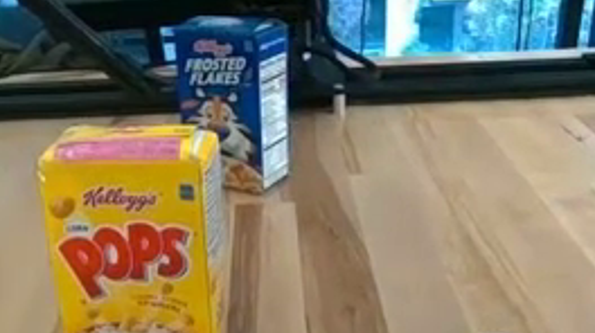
1. How far into the scene is the yellow box seen at [131, 199], counting from the camera? In centimeters, please.
The depth is 31.7 centimetres.
2. What's the blue cereal box seen at [233, 61]'s width? In centimeters, please.
That'd be about 8.1 centimetres.
3. i need the depth for the blue cereal box seen at [233, 61]
In centimeters, please.
It's about 52.7 centimetres away.
4. How long is the blue cereal box seen at [233, 61] from one end to the other? In centimeters, please.
That's around 12.6 centimetres.
